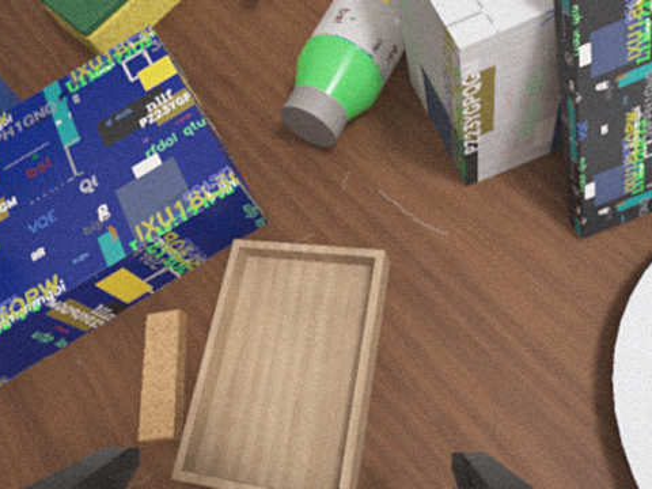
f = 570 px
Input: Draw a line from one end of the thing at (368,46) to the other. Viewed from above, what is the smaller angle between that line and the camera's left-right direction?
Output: 61 degrees.
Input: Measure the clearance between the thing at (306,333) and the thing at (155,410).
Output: 7 mm.
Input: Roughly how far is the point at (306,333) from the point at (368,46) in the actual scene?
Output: 136 mm.
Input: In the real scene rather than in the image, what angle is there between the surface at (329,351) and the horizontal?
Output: 0 degrees.
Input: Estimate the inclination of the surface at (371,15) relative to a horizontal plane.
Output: 28 degrees.
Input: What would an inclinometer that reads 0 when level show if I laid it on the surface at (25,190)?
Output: 0 degrees.
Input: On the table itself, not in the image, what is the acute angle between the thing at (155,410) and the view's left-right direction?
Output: 86 degrees.
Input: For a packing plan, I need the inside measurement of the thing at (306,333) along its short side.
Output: 65 mm.
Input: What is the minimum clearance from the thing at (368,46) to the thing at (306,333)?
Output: 54 mm.
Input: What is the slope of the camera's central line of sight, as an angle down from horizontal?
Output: 62 degrees.
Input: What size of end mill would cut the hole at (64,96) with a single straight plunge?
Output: 9 mm.
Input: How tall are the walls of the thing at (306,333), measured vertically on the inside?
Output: 12 mm.
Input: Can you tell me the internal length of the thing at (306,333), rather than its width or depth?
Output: 98 mm.
